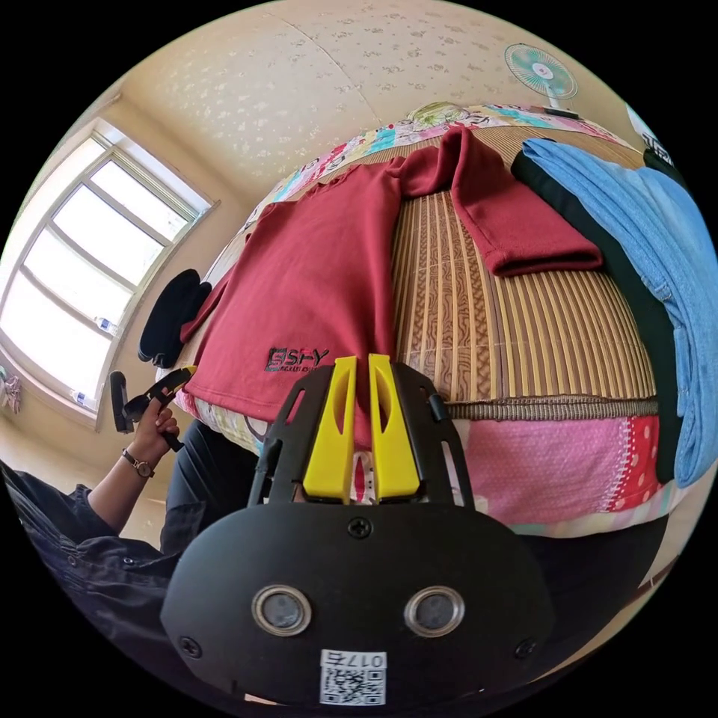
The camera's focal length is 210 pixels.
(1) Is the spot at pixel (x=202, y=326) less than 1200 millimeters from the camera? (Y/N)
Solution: Y
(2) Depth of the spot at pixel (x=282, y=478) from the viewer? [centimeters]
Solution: 6.1 centimeters
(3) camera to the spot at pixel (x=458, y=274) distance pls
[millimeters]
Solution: 197 millimeters
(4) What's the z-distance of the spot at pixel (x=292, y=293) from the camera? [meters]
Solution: 0.318 meters
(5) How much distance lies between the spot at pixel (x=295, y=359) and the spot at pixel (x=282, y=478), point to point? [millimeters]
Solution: 195 millimeters
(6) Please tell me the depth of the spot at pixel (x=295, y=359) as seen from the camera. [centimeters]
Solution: 24.4 centimeters
